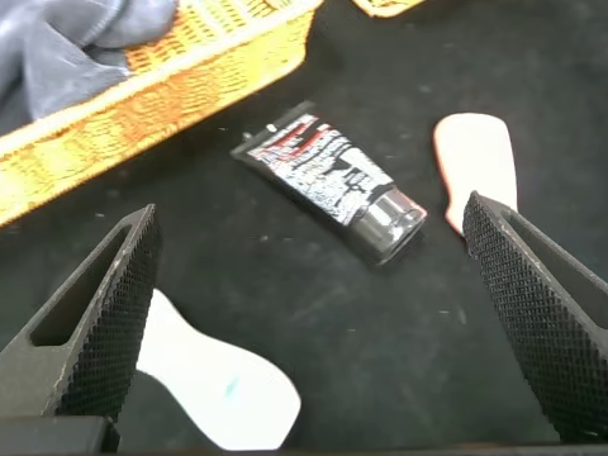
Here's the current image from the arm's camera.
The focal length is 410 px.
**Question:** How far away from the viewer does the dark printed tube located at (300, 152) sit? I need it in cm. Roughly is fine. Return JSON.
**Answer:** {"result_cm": 28}

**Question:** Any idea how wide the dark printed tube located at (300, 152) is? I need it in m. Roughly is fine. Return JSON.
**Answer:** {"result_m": 0.05}

